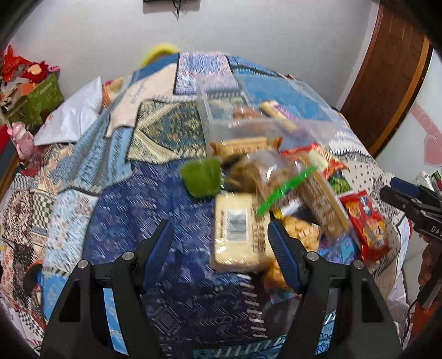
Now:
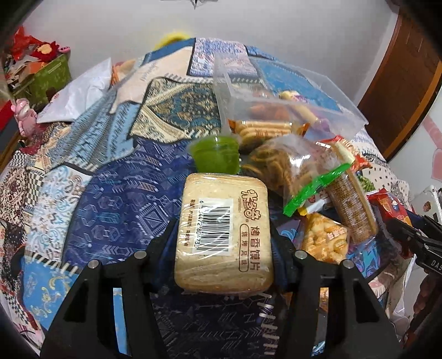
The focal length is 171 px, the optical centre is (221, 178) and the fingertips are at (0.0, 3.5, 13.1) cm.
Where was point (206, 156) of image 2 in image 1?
[193, 176]
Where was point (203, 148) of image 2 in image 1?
[190, 170]
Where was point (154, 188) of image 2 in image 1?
[153, 205]
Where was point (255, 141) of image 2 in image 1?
[234, 157]
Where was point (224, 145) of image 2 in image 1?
[207, 166]
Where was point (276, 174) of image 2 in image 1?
[251, 183]
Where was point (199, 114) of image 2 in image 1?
[186, 134]
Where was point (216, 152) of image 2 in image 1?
[202, 172]
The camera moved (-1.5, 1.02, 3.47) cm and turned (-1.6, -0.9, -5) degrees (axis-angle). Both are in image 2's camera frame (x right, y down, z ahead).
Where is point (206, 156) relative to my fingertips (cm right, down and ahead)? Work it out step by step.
In image 1: (193, 176)
Lens distortion: small
Without the rotation = (193, 176) rotated by (1.6, 0.9, 5) degrees = (196, 169)
Shift in y = 169 - 156 = 13 px
Pixels from centre = 169 - 178 = -9 px
Depth = (focal length * move down - pixels from centre * move ahead) / shift = (171 * 1.02 - (-9) * 3.47) / 13 = (174.42 - (-31.23)) / 13 = 205.65 / 13 = 15.8 cm
Right of the camera = (x - centre x) * depth / focal length = (206 - 221) * 15.8 / 171 = -1.4 cm
Down from the camera = (y - centre y) * depth / focal length = (156 - 178) * 15.8 / 171 = -2.0 cm
From the fingertips = (right, down, depth) - fingertips = (-1.4, -2.0, 15.8) - (0.0, 3.5, 13.1) = (-1.4, -5.5, 2.7) cm
Would the fingertips close on that exact spot? no
